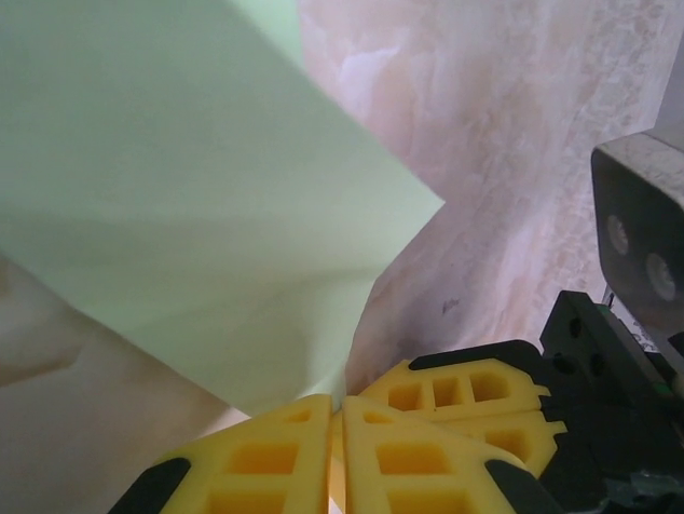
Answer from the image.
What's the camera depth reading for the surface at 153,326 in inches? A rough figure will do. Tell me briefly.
About 3 in.

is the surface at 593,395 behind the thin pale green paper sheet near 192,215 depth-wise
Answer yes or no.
Yes.

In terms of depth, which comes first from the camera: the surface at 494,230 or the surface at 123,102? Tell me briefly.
Should be the surface at 123,102.

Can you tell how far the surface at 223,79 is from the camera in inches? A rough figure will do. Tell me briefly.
About 3 in from the camera.

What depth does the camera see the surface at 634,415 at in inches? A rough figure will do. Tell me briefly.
Roughly 4 in.

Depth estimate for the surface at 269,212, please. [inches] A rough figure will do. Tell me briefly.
It's roughly 3 in from the lens.

